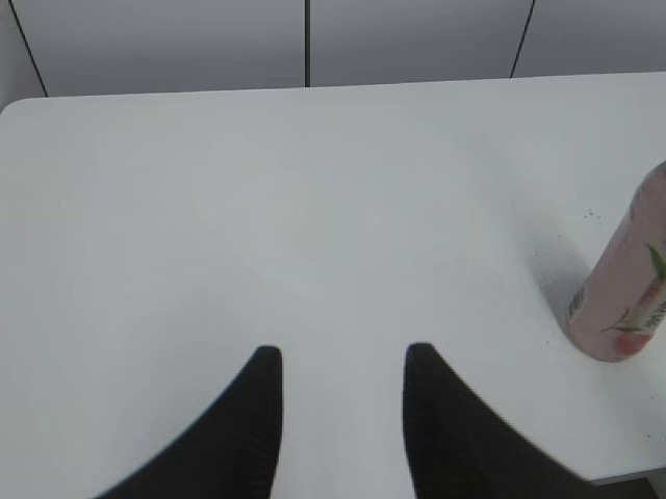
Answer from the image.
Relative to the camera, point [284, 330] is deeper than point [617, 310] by 0.054 metres.
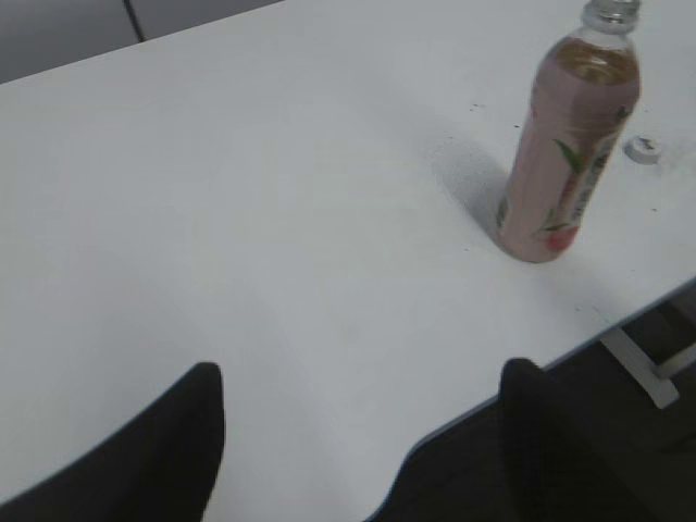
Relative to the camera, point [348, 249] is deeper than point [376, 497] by 0.117 metres.
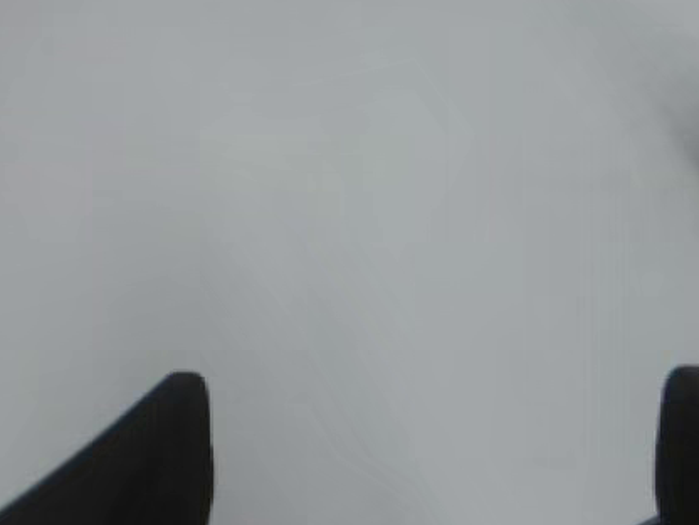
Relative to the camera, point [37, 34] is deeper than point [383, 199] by 0.110 metres.
